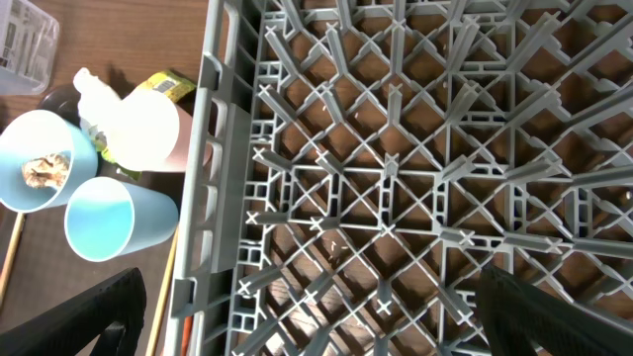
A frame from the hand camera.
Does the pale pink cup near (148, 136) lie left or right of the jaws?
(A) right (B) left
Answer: (B) left
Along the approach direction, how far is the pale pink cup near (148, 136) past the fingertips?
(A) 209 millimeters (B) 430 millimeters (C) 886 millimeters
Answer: (A) 209 millimeters
